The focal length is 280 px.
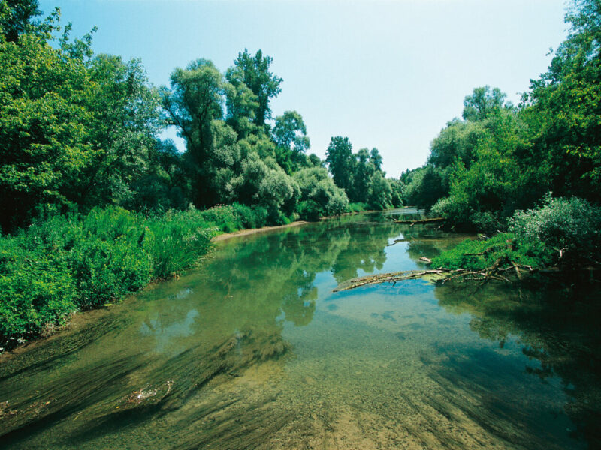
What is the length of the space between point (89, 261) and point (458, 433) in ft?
27.3

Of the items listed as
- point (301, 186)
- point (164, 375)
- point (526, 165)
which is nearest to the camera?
point (164, 375)

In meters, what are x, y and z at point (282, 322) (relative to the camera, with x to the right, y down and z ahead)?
(-0.42, 2.31, 6.54)

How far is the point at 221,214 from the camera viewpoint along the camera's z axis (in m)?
25.5

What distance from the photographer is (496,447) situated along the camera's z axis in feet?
9.22

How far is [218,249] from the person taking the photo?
699 inches

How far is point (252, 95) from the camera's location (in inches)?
1374

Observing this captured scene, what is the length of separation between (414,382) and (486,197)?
1832 centimetres

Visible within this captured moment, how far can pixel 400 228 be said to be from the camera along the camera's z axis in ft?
84.3

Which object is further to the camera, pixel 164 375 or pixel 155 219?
pixel 155 219

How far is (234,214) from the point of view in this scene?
90.2 feet

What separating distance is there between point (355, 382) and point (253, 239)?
62.4 ft

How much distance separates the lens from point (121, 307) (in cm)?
769

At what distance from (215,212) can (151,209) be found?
20.5 feet

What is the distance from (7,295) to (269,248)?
13.1 m

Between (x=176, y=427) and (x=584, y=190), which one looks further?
(x=584, y=190)

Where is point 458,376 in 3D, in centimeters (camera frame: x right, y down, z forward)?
(233, 223, 407)

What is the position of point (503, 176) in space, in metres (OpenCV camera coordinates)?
(11.88, -2.83, 16.19)

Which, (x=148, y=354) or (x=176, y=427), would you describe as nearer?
(x=176, y=427)

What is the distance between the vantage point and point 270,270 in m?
11.9

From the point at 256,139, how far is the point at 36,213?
27.2 metres

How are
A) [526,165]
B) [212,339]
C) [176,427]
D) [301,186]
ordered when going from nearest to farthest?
1. [176,427]
2. [212,339]
3. [526,165]
4. [301,186]

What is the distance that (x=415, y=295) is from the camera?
7754 millimetres
